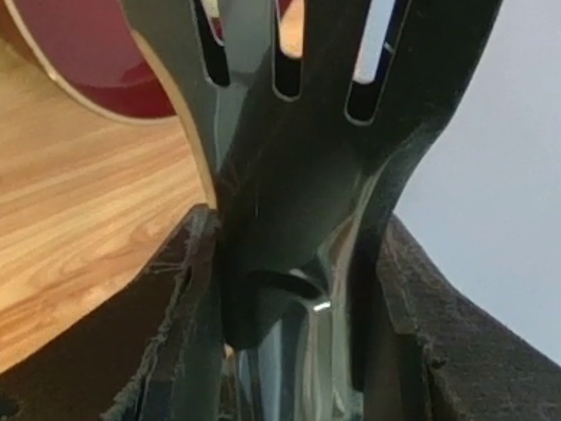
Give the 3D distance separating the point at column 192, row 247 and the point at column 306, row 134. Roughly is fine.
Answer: 2cm.
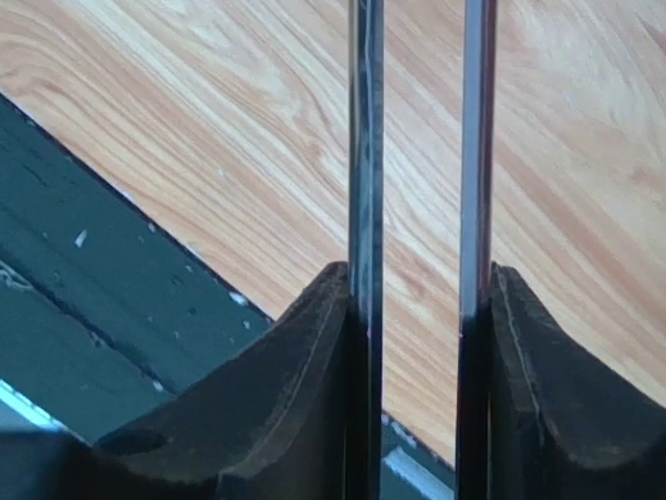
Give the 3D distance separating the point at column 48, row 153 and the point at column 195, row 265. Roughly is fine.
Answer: 8cm.
